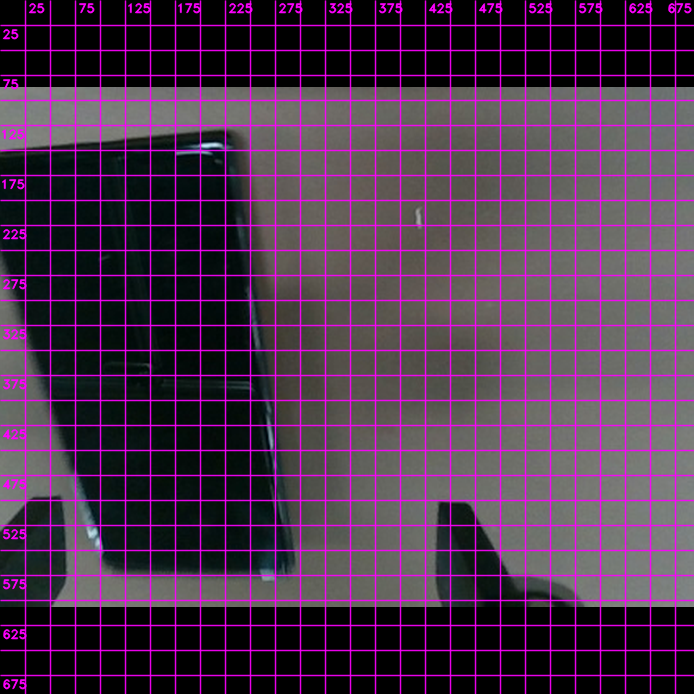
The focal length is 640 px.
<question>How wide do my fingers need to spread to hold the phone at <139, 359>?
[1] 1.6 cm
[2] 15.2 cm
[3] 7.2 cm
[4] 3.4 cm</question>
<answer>3</answer>
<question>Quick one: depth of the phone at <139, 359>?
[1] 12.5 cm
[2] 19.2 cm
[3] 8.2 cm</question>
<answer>2</answer>
